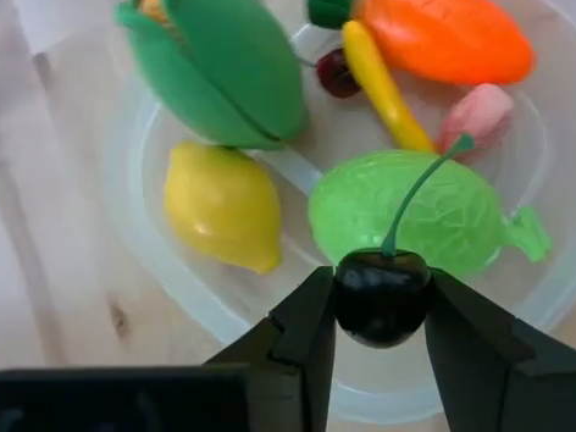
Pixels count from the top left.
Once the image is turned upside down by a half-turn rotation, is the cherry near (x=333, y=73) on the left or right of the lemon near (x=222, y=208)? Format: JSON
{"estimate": "left"}
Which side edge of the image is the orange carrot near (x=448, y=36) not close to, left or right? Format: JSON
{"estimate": "left"}
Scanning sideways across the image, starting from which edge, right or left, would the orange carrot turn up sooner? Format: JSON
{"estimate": "right"}
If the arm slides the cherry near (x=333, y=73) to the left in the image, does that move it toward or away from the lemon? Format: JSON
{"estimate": "toward"}
